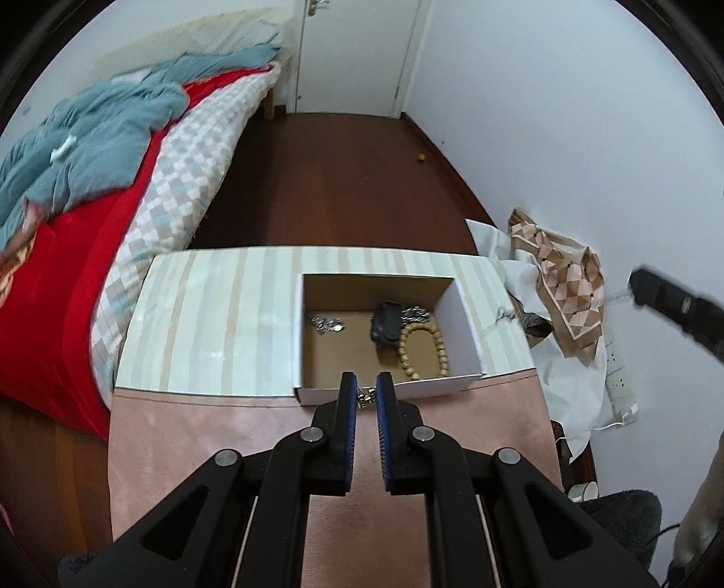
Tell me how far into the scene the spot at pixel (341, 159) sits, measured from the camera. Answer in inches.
54.3in
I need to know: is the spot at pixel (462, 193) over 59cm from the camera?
yes
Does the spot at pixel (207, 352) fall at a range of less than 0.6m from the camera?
yes
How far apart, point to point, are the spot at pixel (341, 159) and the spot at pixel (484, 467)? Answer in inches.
62.1in
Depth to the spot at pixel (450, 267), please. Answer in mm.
416mm
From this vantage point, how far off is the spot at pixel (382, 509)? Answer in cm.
22.4cm
